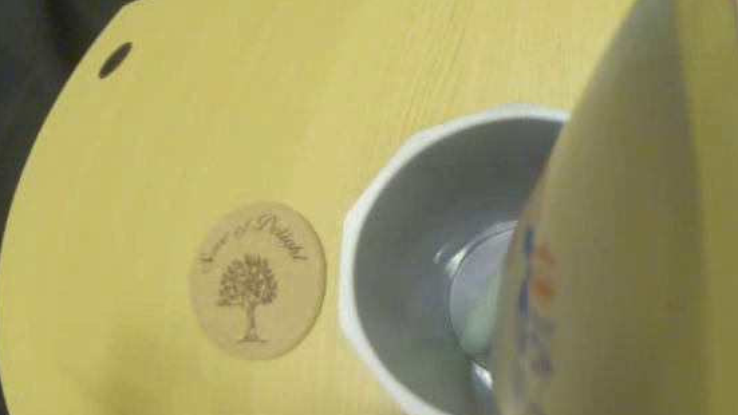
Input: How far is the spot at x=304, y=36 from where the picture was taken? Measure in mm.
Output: 295 mm.
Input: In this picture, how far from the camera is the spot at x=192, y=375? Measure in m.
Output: 0.225 m.
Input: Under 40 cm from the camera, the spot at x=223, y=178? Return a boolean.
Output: True
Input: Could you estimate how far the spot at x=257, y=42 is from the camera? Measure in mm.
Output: 315 mm.
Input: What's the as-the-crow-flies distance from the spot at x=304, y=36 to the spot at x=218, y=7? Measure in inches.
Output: 6.4 in.
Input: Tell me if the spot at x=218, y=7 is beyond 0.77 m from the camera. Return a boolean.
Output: False
